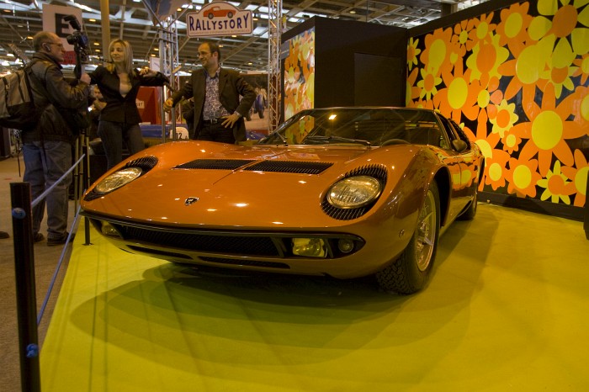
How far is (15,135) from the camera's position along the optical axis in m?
13.3

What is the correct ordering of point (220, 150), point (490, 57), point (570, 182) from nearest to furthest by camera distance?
point (220, 150) → point (570, 182) → point (490, 57)

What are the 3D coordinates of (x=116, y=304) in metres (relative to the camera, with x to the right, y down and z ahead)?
(-0.85, 0.52, 2.12)

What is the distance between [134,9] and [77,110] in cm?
1207

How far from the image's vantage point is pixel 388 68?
7039 millimetres

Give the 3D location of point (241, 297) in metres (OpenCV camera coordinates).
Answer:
(-0.26, 0.50, 2.17)

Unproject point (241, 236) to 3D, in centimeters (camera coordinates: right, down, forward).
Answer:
(-21, 16, 170)

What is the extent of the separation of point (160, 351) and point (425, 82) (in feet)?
20.0

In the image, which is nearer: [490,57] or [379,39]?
[490,57]

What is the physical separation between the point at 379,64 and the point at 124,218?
5.93 meters

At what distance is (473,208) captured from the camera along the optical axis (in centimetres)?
421

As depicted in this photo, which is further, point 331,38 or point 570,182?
point 331,38

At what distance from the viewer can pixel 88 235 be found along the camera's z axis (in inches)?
126

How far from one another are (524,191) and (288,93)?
4.24 meters

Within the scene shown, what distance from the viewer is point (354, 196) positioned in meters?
1.74

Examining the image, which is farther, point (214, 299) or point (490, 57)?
point (490, 57)

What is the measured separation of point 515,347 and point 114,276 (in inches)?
81.0

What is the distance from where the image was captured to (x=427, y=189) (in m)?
2.04

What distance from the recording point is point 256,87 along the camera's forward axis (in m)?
10.6

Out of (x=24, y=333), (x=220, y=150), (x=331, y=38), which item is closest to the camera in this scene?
(x=24, y=333)

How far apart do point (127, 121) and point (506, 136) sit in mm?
4314

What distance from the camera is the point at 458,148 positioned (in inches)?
114

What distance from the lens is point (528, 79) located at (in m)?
5.04
